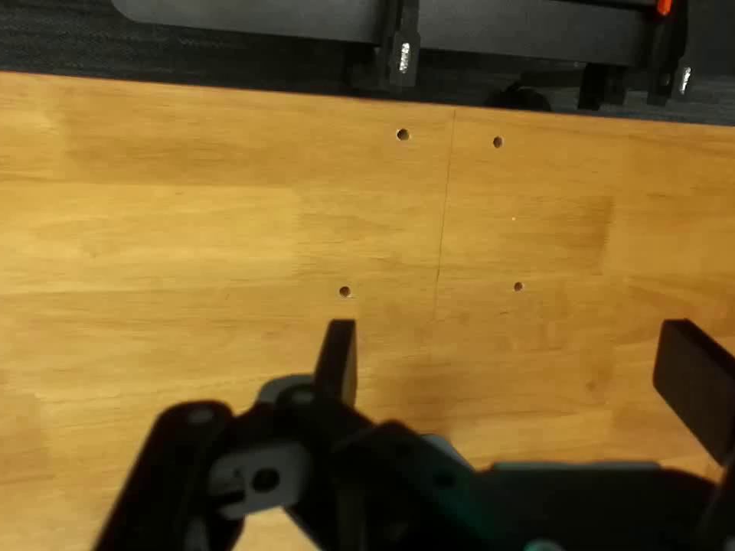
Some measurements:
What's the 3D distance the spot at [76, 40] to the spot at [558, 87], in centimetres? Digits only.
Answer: 96.7
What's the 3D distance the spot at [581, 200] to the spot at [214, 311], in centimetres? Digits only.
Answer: 32.1
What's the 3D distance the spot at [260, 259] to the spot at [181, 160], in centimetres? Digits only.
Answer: 8.9
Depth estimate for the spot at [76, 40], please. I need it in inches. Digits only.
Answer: 41.7
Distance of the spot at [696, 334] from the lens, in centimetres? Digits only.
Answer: 13.9
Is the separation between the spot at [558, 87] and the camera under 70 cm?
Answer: no
